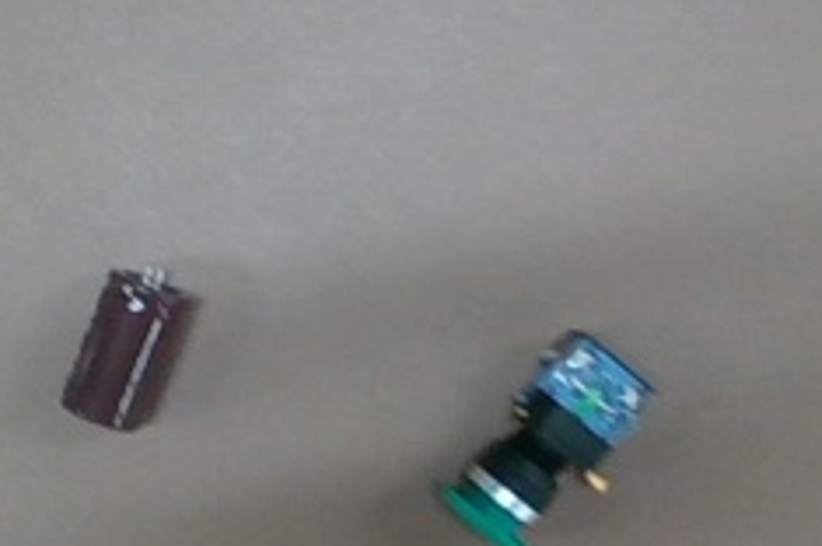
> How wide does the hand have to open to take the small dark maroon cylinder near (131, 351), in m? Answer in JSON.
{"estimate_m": 0.032}
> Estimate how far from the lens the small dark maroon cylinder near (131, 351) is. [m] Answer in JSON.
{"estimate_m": 0.467}
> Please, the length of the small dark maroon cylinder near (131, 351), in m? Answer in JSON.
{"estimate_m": 0.058}
